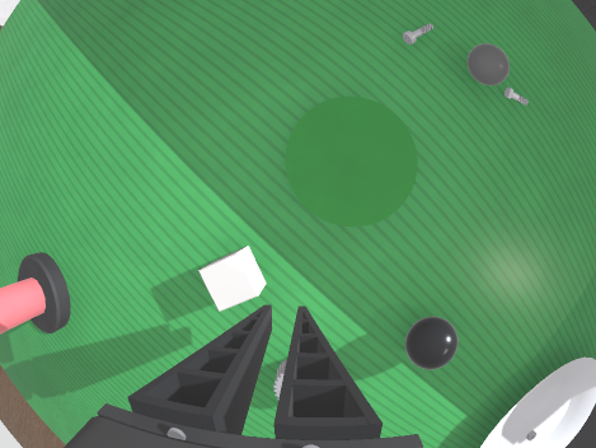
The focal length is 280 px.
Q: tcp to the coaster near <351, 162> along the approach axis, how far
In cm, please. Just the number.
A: 4.5
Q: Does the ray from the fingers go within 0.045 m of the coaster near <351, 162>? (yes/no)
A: No
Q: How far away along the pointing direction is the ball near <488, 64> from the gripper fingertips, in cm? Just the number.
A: 1.6
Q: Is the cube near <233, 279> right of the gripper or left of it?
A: left
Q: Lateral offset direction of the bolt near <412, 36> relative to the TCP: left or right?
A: right
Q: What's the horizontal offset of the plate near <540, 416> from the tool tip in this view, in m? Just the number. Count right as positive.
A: +0.302
